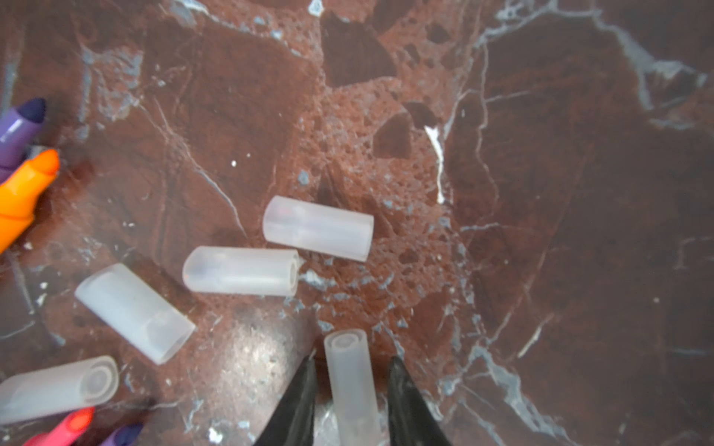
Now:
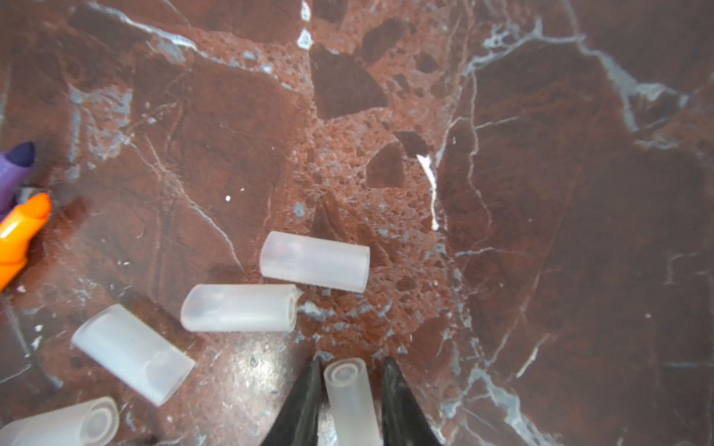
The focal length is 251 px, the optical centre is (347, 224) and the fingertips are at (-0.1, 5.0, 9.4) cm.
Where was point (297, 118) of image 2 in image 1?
[306, 85]
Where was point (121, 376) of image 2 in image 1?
[122, 333]
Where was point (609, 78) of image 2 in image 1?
[625, 55]
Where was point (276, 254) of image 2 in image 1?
[280, 219]
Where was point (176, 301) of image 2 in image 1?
[178, 264]
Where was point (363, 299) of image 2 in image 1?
[365, 270]
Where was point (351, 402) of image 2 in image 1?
[350, 372]
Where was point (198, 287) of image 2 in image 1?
[200, 249]
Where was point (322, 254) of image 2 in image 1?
[326, 220]
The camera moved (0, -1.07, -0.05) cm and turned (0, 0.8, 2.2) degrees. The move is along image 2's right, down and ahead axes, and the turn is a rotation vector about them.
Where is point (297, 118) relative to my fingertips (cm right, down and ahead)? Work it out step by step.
Same point in image 1: (306, 85)
Lens distortion: small, but non-square pixels can throw off triangulation
Depth ≈ 9.4 cm
Right of the camera ≈ -1.9 cm
Down from the camera ≈ -3.8 cm
Offset = (right, down, depth) - fingertips = (-1.9, -3.8, 9.4) - (-0.1, 5.0, 9.4) = (-1.8, -8.8, 0.0) cm
Between the fingers? no
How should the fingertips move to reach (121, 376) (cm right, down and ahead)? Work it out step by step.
Same point in image 1: (122, 333)
Lens distortion: small, but non-square pixels can throw off triangulation
Depth ≈ 8.5 cm
Right of the camera ≈ -7.7 cm
Down from the camera ≈ 4.8 cm
Offset = (right, down, depth) - fingertips = (-7.7, 4.8, 8.5) - (-0.1, 5.0, 9.4) = (-7.6, -0.2, -0.9) cm
Between the fingers? no
